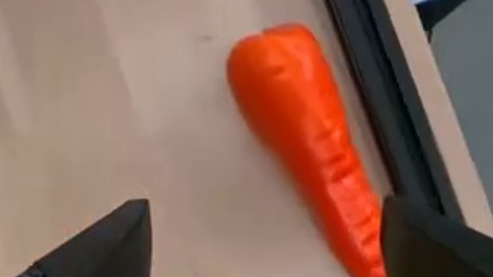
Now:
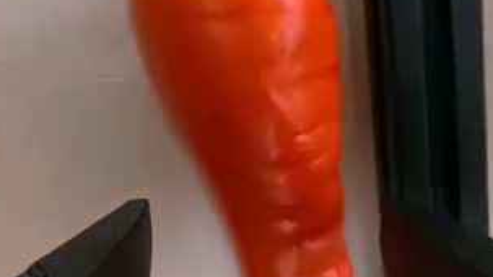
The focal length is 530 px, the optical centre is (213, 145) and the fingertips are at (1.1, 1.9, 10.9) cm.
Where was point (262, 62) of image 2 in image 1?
[296, 89]
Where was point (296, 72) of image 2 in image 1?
[315, 91]
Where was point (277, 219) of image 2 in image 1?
[323, 168]
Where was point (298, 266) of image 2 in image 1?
[341, 193]
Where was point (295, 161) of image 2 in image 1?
[325, 135]
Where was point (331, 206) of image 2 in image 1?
[351, 157]
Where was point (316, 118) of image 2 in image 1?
[330, 112]
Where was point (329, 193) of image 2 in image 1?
[348, 150]
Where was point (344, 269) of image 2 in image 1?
[368, 194]
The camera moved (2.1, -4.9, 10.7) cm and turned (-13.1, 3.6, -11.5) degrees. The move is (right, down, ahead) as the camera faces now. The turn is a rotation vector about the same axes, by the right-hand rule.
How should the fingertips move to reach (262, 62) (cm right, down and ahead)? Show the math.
In image 1: (296, 89)
Lens distortion: small
Corrected for the turn = (296, 89) rotated by (13.1, -3.6, 11.5) degrees = (288, -21)
Disparity in y = -21 − 62 = -83 px
Pixels from centre = -21 − 145 = -166 px
Depth = (focal length × move down − pixels from centre × move ahead) ÷ disparity = (530 × (-4.9) − (-166) × 10.7) ÷ (-83) = (-2597 − (-1776.2)) ÷ (-83) = -820.8 ÷ (-83) = 9.9 cm
Right of the camera = (x − centre x) × depth ÷ focal length = (262 − 213) × 9.9 ÷ 530 = 0.9 cm
Down from the camera = (y − centre y) × depth ÷ focal length = (62 − 145) × 9.9 ÷ 530 = -1.6 cm
From the fingertips = (right, down, depth) − fingertips = (0.9, -1.6, 9.9) − (1.1, 1.9, 10.9) = (-0.2, -3.5, -1.0) cm
If I closed now, would that point be between the fingertips? no
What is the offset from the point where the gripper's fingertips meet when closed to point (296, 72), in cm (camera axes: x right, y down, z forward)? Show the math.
In image 1: (315, 91)
Lens distortion: small
Corrected for the turn = (315, 91) rotated by (13.1, -3.6, 11.5) degrees = (306, -15)
Disparity in y = -15 − 72 = -87 px
Pixels from centre = -15 − 145 = -160 px
Depth = (focal length × move down − pixels from centre × move ahead) ÷ disparity = (530 × (-4.9) − (-160) × 10.7) ÷ (-87) = (-2597 − (-1712)) ÷ (-87) = -885 ÷ (-87) = 10.2 cm
Right of the camera = (x − centre x) × depth ÷ focal length = (296 − 213) × 10.2 ÷ 530 = 1.6 cm
Down from the camera = (y − centre y) × depth ÷ focal length = (72 − 145) × 10.2 ÷ 530 = -1.4 cm
From the fingertips = (right, down, depth) − fingertips = (1.6, -1.4, 10.2) − (1.1, 1.9, 10.9) = (0.5, -3.3, -0.7) cm
If I closed now, would that point be between the fingertips? no
